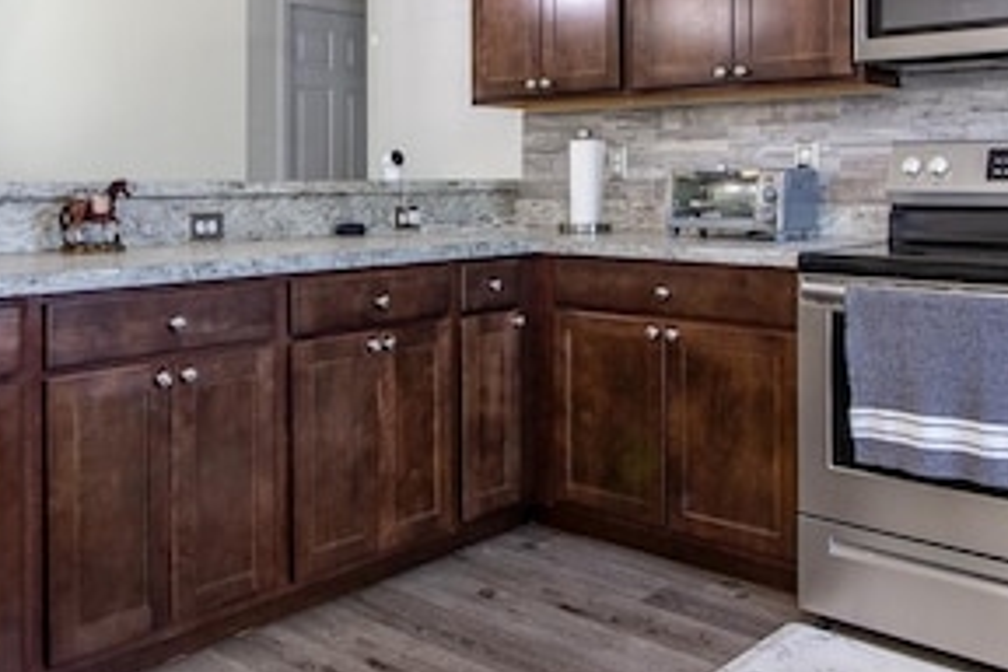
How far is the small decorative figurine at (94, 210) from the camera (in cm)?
291.9
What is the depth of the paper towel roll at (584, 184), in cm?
391.0
